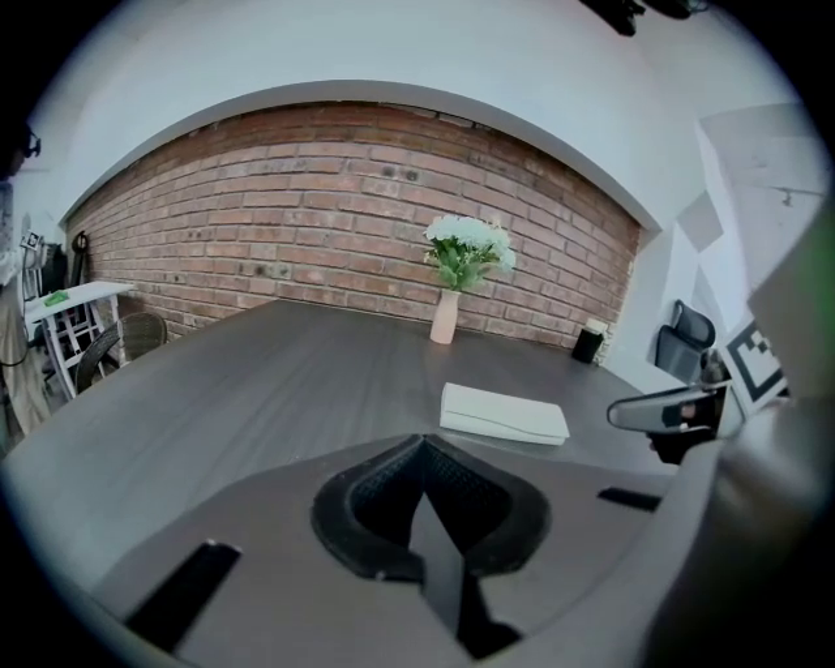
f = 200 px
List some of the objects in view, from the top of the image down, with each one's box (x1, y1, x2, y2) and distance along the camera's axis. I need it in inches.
- white flower bouquet: [425, 215, 515, 292], 14.3 in
- pink vase: [431, 290, 461, 344], 18.4 in

